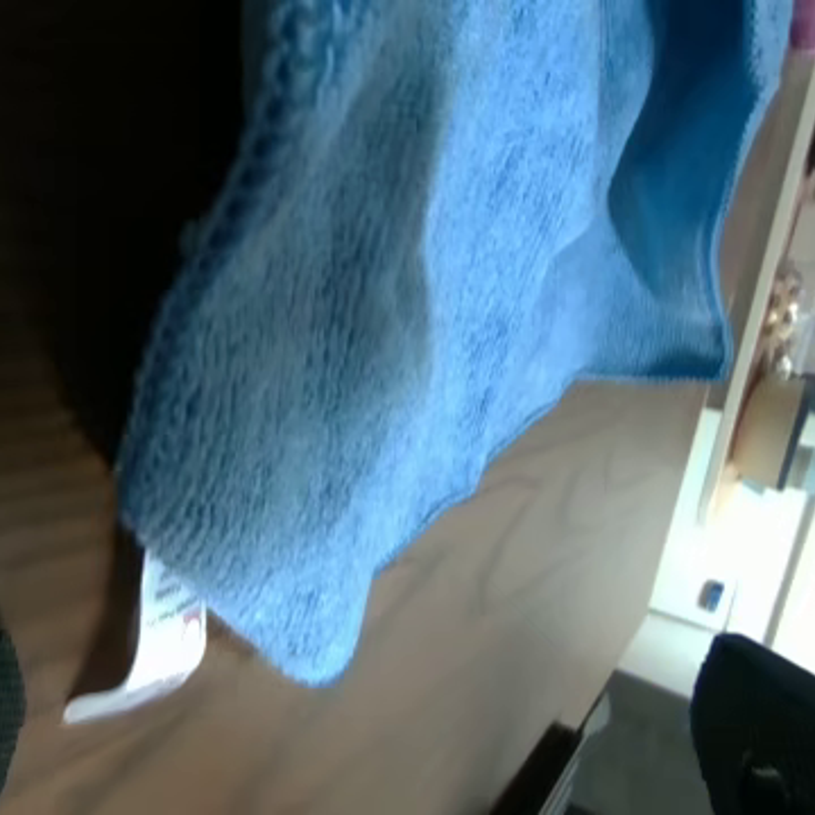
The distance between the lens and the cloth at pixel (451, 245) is 15 cm.
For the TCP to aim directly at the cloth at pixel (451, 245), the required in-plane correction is 2 cm to the right and 3 cm up.
